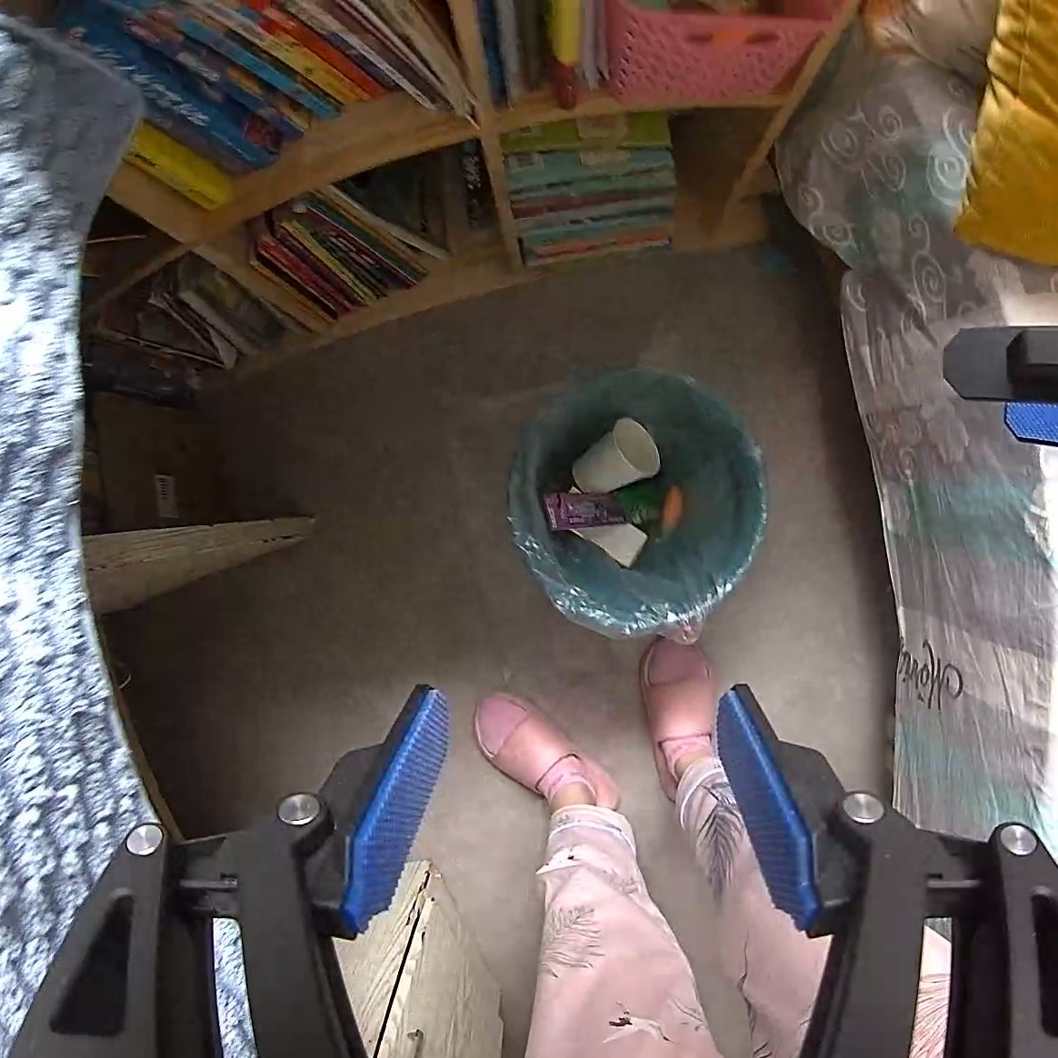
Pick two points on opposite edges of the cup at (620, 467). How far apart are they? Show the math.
Real span ≈ 6.3 cm
Edge pixels: (596, 442), (634, 482)
Span in pixels = √((634 - 596)² + (482 - 442)²) = 55 px
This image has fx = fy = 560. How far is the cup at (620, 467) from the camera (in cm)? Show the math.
Depth = focal length · real span / span in pixels = 560 · 6.3 / 55 = 64.1 cm
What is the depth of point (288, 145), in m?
0.350
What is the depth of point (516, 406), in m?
0.764
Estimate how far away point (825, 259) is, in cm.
65.5
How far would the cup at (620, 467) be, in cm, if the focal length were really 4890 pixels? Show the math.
Depth = focal length · real span / span in pixels = 4890 · 6.3 / 55 = 560.1 cm
